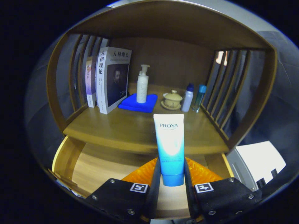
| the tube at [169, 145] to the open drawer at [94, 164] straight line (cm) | 31.2 |
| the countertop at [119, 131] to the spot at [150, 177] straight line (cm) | 21.8 |
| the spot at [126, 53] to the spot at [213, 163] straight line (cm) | 55.2 |
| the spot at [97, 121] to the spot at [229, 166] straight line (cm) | 43.7 |
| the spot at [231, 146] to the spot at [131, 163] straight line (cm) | 31.6 |
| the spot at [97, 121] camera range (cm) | 31.5 |
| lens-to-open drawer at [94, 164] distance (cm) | 26.9 |
